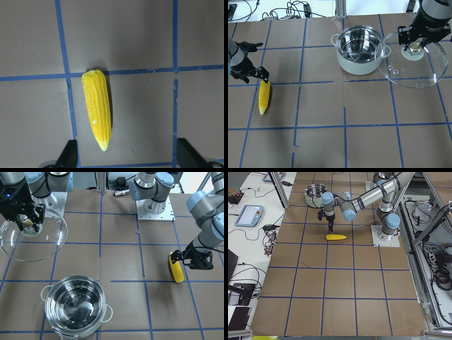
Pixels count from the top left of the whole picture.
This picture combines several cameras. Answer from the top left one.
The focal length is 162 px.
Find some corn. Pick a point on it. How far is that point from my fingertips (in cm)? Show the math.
Where the fingertips would meet: at (125, 142), depth ≈ 16.0 cm
Corn: at (97, 108), depth ≈ 33.5 cm
Ahead = object depth - fingertip depth = 33.5 - 16.0 = 17.5 cm
Right of the fingertips ≈ -4.5 cm
Down from the fingertips ≈ -0.7 cm
Distance = √(ahead² + right² + down²) = √(17.5² + (-4.5)² + (-0.7)²) = 18.1 cm
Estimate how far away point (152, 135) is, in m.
0.398
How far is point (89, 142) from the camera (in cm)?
40.3
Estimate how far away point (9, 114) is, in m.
0.385
